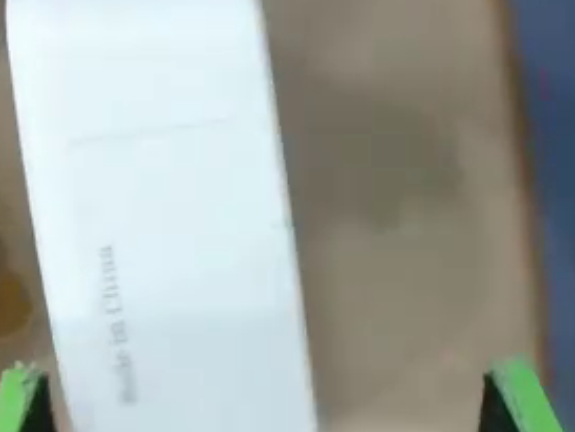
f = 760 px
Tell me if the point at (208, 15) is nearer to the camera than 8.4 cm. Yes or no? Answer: no
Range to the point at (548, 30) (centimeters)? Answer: 19.1 cm
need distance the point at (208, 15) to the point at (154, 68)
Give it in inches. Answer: 0.6 in
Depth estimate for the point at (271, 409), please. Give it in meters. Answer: 0.146 m
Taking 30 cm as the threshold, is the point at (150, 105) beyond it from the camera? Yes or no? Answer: no
